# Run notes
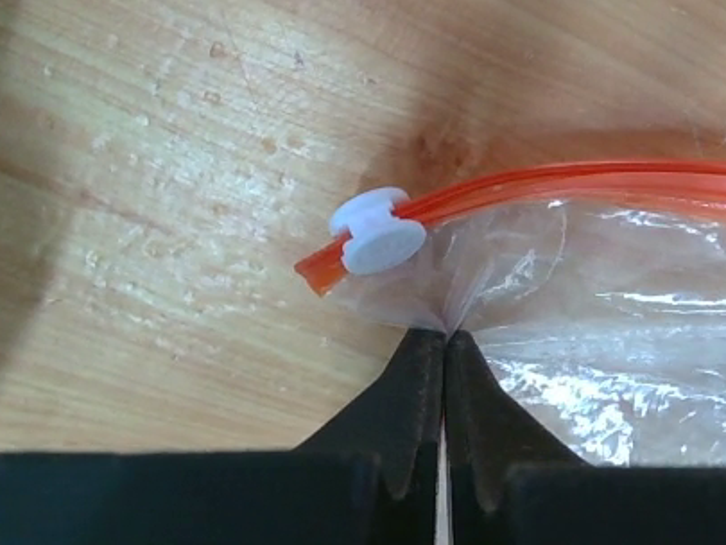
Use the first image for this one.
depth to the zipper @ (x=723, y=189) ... 0.130 m
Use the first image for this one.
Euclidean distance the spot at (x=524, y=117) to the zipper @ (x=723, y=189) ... 0.042 m
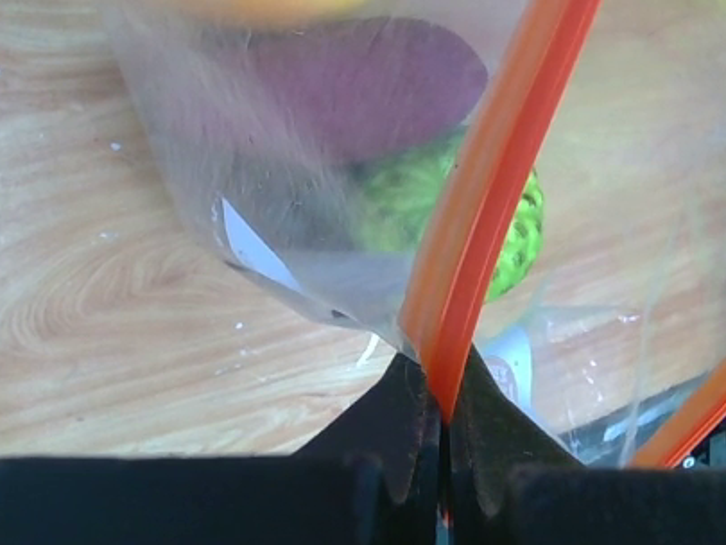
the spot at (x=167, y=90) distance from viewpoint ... 0.307 m
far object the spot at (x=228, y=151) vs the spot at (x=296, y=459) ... The spot at (x=228, y=151)
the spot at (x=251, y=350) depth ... 0.363 m
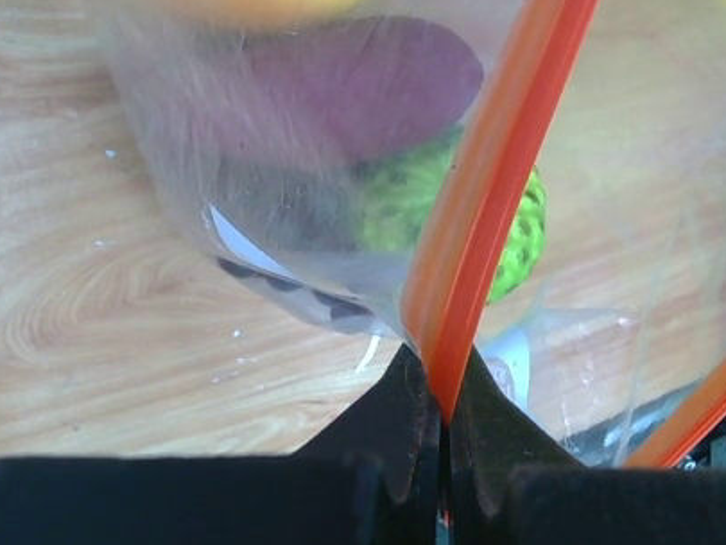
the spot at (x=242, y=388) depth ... 0.363 m
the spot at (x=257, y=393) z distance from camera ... 0.366 m
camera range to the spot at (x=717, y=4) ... 0.397 m
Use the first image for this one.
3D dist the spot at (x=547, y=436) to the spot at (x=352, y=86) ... 0.077 m
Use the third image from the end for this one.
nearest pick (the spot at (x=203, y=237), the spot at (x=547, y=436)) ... The spot at (x=547, y=436)
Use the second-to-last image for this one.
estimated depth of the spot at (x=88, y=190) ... 0.316 m
